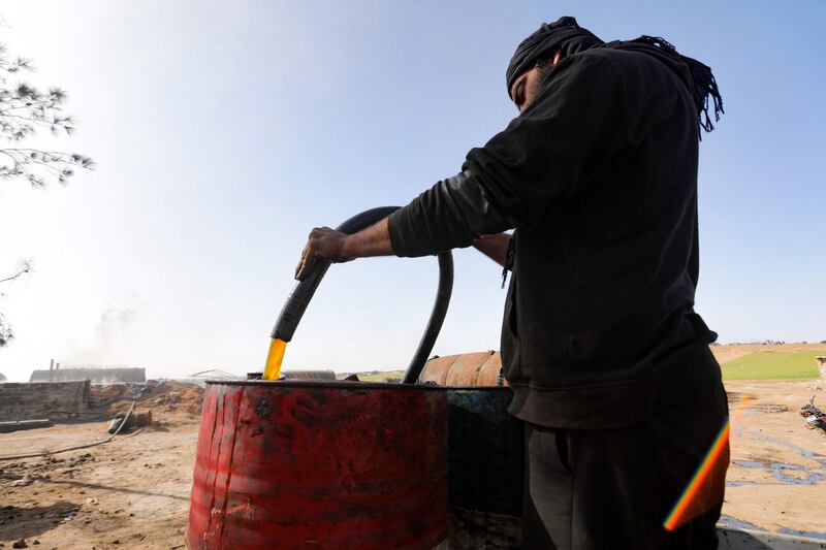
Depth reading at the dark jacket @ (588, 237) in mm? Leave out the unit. 1069
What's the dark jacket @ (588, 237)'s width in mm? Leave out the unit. 587
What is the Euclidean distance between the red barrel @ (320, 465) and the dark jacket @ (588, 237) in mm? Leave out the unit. 732
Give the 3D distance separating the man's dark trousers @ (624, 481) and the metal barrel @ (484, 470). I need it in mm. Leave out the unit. 552
